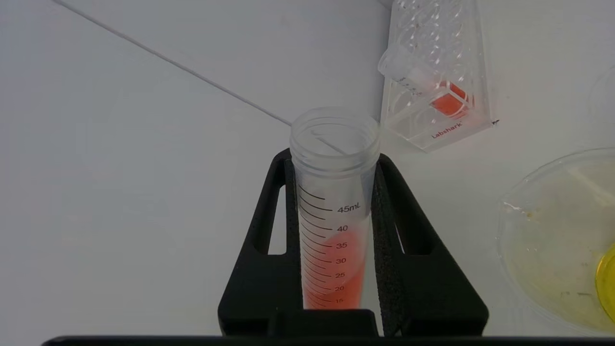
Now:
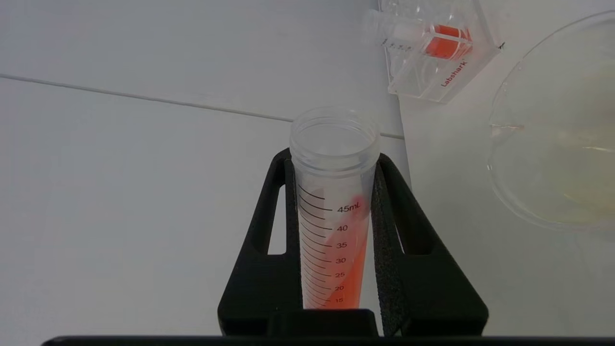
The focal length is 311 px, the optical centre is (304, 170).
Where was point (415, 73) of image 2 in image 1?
[414, 118]
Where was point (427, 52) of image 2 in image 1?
[434, 103]
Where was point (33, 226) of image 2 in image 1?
out of view
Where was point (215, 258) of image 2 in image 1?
[161, 240]
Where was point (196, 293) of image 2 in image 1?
[129, 274]
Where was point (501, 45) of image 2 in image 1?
[495, 121]
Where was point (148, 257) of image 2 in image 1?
[84, 220]
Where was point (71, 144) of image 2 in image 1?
[20, 60]
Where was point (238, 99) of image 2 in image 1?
[231, 78]
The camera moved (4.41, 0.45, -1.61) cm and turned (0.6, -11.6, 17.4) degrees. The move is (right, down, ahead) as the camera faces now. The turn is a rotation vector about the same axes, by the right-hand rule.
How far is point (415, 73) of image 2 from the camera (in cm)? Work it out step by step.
Match in image 1: (414, 118)
Lens distortion: small
With the camera's turn undone = (414, 118) rotated by (-0.6, 11.6, -17.4) degrees = (467, 73)
Disparity in x = 467 - 415 = 52 px
Pixels from centre = 467 - 304 = 163 px
Depth = (focal length * move right - pixels from centre * move ahead) / disparity = (311 * 4.41 - 163 * (-1.61)) / 52 = (1371.51 - (-262.43)) / 52 = 1633.94 / 52 = 31.4 cm
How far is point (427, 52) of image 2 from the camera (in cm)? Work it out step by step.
Match in image 1: (434, 103)
Lens distortion: small
With the camera's turn undone = (434, 103) rotated by (-0.6, 11.6, -17.4) degrees = (485, 50)
Disparity in x = 485 - 427 = 58 px
Pixels from centre = 485 - 304 = 181 px
Depth = (focal length * move right - pixels from centre * move ahead) / disparity = (311 * 4.41 - 181 * (-1.61)) / 58 = (1371.51 - (-291.41)) / 58 = 1662.92 / 58 = 28.7 cm
